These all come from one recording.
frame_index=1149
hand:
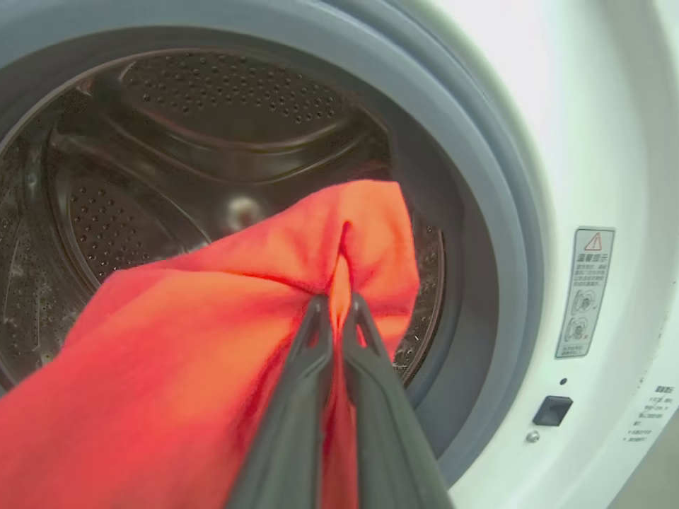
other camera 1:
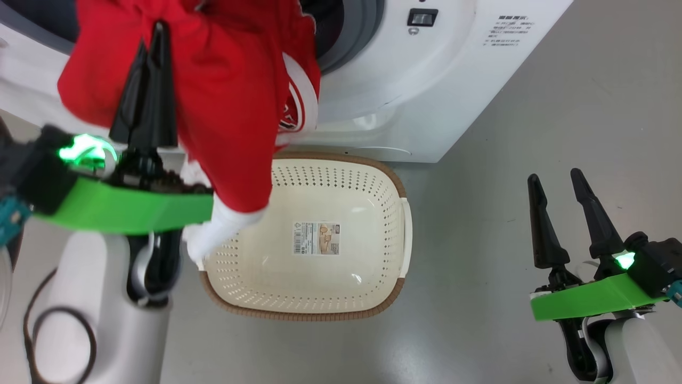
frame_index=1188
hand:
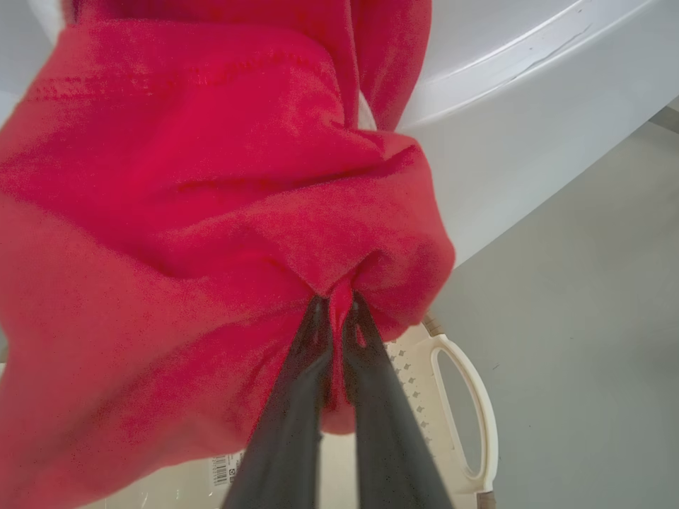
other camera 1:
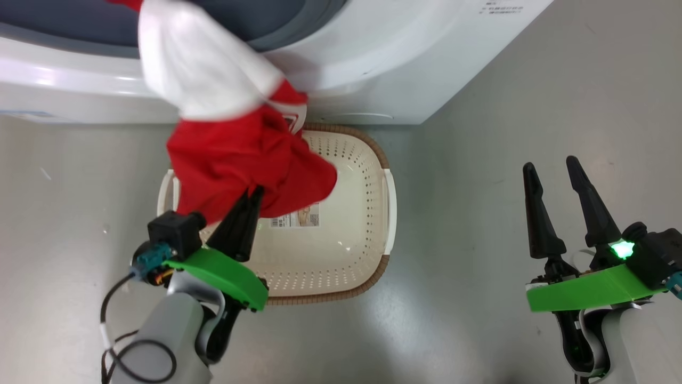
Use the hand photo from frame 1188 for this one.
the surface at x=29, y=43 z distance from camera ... 13.1 cm.
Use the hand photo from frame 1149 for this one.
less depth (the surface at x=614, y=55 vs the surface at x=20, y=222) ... The surface at x=614, y=55.
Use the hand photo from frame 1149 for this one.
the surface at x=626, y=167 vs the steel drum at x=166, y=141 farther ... The steel drum at x=166, y=141.
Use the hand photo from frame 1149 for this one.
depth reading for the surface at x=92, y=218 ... 46.1 cm.
